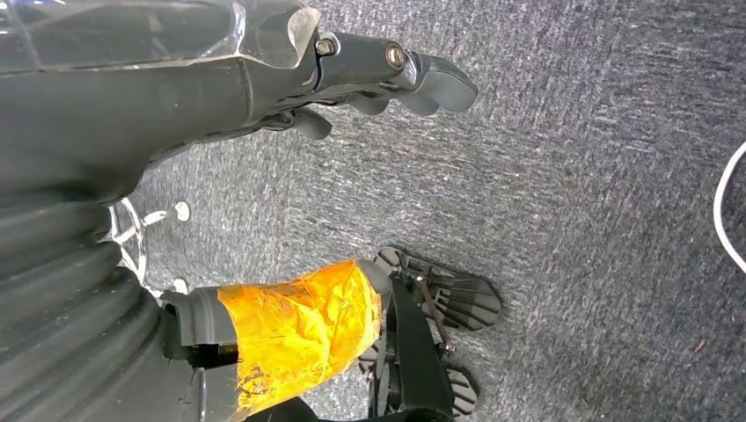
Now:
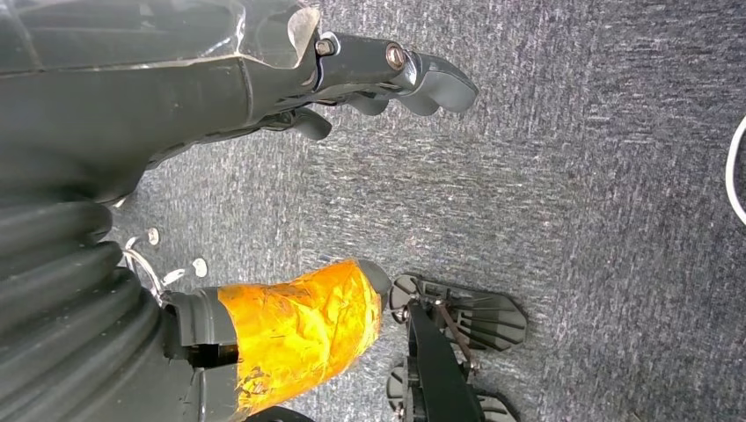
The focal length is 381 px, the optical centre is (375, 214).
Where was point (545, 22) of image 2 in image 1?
[571, 10]
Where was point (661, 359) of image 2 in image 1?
[618, 355]
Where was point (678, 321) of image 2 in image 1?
[641, 324]
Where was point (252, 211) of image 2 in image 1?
[241, 162]
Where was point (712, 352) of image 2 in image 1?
[665, 355]
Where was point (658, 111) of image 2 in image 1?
[665, 121]
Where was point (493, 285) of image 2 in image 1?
[475, 268]
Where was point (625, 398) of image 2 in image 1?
[579, 386]
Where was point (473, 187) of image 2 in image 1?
[470, 170]
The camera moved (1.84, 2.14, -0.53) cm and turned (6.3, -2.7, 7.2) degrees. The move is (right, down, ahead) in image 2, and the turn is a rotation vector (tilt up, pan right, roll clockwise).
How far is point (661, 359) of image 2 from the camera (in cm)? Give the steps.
Same point in image 1: (618, 355)
Lens distortion: small
Without the rotation = (618, 355) rotated by (-6.3, 2.7, -7.2) degrees = (676, 374)
Shift in x = 676 − 661 = 15 px
Pixels from centre = 676 − 375 = 301 px
Depth = (focal length × move right − pixels from centre × move ahead) / shift = (381 × 1.84 − 301 × (-0.53)) / 15 = (701.04 − (-159.53)) / 15 = 860.57 / 15 = 57.4 cm
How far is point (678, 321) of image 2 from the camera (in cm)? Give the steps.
Same point in image 1: (641, 324)
Lens distortion: small
Without the rotation = (641, 324) rotated by (-6.3, 2.7, -7.2) degrees = (694, 337)
Shift in x = 694 − 678 = 16 px
Pixels from centre = 694 − 375 = 319 px
Depth = (focal length × move right − pixels from centre × move ahead) / shift = (381 × 1.84 − 319 × (-0.53)) / 16 = (701.04 − (-169.07)) / 16 = 870.11 / 16 = 54.4 cm
